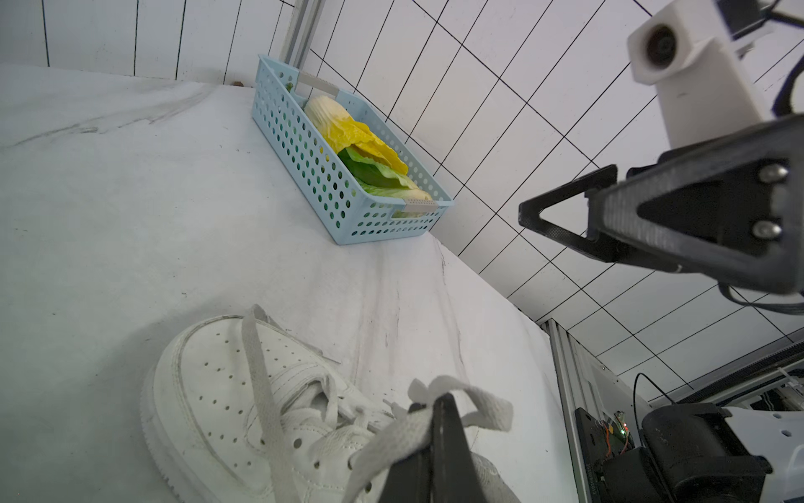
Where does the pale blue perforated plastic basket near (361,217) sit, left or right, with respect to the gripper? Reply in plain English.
It's left for the pale blue perforated plastic basket.
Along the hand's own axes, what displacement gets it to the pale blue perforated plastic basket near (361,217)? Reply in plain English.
The gripper should go 0.063m to the left, 0.025m down and 0.247m forward.
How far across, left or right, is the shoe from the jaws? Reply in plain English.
It's 0.099m to the left.
